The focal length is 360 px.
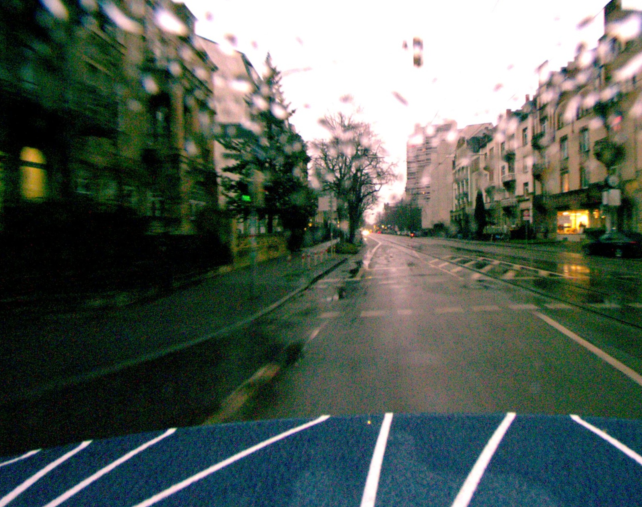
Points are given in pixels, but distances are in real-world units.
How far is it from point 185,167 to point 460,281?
15251 millimetres

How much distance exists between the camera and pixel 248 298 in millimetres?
9813

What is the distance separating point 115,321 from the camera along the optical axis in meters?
7.77

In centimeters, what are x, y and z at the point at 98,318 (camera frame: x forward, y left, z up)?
(798, 408, -121)

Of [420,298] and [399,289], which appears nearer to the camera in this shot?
[420,298]

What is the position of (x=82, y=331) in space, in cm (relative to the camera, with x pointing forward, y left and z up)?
(731, 397, -131)

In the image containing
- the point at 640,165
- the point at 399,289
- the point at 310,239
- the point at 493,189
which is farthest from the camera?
the point at 493,189

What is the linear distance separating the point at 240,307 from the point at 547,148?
41334 millimetres

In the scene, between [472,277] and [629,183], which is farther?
[629,183]

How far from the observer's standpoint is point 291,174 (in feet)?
75.7

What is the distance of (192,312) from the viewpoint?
8.36 meters

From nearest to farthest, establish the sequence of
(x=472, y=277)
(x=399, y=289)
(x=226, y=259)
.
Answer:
(x=399, y=289) < (x=472, y=277) < (x=226, y=259)

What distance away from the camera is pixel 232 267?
1459cm

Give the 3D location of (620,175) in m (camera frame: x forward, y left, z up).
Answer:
(25.35, -24.70, 6.32)

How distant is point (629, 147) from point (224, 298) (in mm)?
31273

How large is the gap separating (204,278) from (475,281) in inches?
330

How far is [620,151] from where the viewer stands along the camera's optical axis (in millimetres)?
24216

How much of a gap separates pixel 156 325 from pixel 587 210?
123 ft

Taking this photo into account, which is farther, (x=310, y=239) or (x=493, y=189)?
(x=493, y=189)

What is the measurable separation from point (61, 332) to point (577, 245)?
104ft

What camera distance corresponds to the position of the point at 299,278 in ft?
43.3

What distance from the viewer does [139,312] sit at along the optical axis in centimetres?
841

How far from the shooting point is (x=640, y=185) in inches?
904
